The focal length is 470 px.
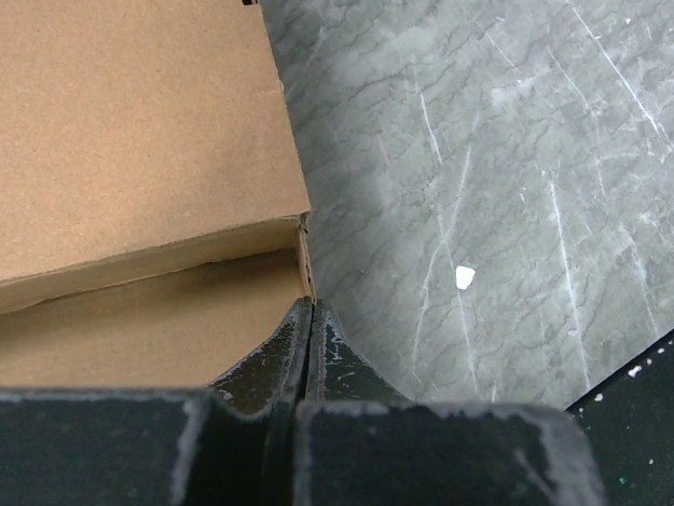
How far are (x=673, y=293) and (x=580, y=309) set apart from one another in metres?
0.05

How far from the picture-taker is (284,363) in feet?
0.30

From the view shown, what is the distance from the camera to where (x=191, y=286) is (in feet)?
0.57

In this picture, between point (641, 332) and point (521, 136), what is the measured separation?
103 mm

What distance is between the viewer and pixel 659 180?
21.3 cm

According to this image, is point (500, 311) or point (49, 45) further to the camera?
point (500, 311)

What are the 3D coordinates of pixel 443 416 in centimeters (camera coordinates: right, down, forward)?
(0.8, 1.2, 3.3)

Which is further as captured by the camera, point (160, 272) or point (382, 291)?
point (382, 291)

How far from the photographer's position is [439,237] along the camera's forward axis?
0.20 meters

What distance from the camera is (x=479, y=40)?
20.6 cm

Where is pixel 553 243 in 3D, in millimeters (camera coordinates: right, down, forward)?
(95, -4, 204)

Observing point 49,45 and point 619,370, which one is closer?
point 49,45

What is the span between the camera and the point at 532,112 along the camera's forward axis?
0.21 m

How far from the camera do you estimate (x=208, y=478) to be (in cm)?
3.7

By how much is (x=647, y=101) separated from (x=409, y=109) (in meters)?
0.11

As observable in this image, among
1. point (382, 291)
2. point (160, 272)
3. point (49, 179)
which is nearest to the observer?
point (49, 179)

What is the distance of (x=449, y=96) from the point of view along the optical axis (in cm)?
20.2

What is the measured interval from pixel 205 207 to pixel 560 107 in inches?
6.63

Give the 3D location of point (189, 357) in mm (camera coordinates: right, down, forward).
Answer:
(-56, 40, 177)

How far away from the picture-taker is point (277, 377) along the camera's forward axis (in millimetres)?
84

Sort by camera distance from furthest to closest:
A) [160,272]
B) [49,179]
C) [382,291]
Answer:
[382,291]
[160,272]
[49,179]
